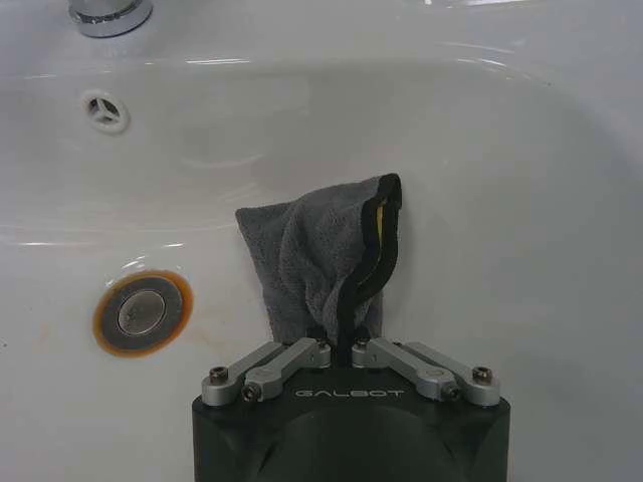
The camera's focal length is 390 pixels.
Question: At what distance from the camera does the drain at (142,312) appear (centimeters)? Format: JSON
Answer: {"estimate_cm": 27.2}

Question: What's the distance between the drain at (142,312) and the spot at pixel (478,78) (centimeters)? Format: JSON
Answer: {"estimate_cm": 25.6}

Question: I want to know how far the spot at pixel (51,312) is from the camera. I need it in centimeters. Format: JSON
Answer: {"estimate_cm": 27.2}

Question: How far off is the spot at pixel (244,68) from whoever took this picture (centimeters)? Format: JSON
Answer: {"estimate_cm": 21.3}

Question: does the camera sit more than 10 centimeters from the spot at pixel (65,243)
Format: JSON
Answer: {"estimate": true}

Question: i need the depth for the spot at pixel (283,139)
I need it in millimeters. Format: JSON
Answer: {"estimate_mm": 235}

